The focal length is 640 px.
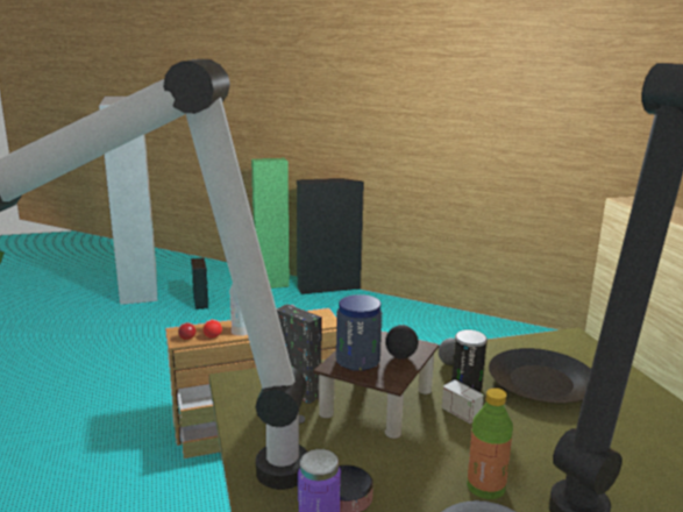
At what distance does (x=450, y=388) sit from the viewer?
1.26 metres

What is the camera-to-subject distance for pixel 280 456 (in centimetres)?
104.6

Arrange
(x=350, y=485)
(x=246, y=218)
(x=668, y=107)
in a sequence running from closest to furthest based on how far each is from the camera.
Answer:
(x=668, y=107)
(x=246, y=218)
(x=350, y=485)

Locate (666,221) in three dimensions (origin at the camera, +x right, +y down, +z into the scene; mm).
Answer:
(436, -46, 846)

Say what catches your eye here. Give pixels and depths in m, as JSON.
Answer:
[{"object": "box", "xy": [461, 400], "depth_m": 1.234}, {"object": "bottle", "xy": [490, 447], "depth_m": 0.999}, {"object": "jar", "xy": [319, 495], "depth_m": 0.911}]

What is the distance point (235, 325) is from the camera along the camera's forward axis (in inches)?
102.55

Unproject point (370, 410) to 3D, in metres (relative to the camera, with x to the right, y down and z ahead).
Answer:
(0.058, 0.306, 1.270)

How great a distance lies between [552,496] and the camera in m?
0.99

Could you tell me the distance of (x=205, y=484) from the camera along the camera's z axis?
7.983ft

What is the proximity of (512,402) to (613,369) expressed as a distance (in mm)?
428

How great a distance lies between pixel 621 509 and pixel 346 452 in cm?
46.3

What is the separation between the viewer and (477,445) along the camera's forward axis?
1012 mm

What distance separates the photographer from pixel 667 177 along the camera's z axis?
0.83m

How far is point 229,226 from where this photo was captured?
36.37 inches

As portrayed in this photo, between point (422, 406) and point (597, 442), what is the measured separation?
1.358ft

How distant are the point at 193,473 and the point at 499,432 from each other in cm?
180.3

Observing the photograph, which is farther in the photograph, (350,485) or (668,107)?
(350,485)

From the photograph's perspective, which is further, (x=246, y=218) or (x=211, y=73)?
(x=246, y=218)
